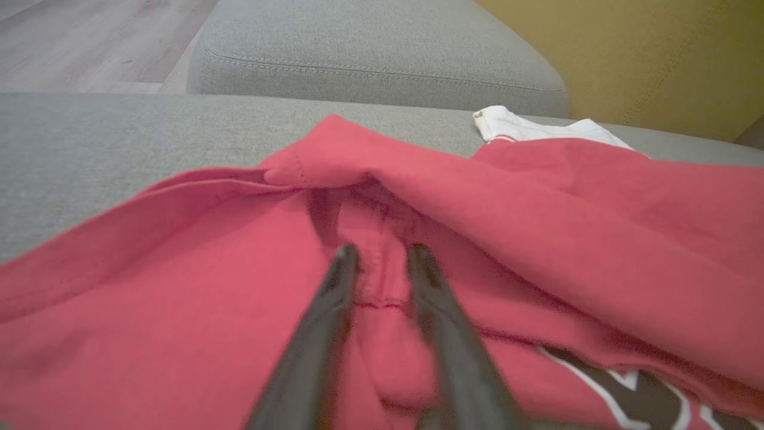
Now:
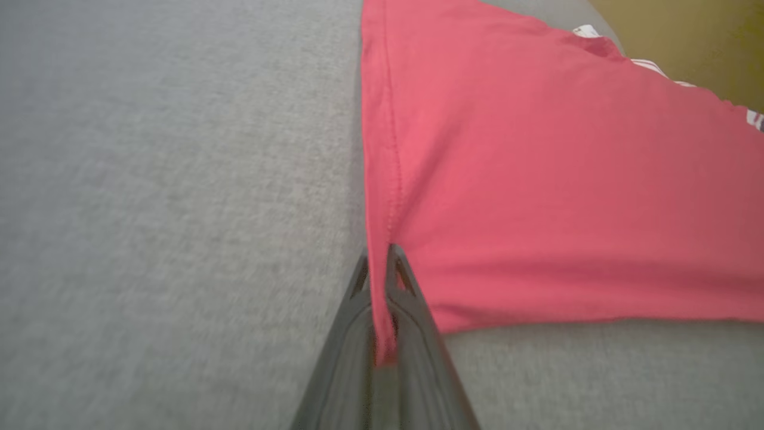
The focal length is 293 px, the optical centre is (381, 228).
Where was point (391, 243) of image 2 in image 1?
moved
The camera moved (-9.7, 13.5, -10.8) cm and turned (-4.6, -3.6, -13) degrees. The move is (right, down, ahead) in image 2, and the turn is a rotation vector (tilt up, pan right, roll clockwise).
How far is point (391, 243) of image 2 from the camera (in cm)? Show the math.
In image 1: it moved, so can't triangulate
Depth ~ 10.3 cm
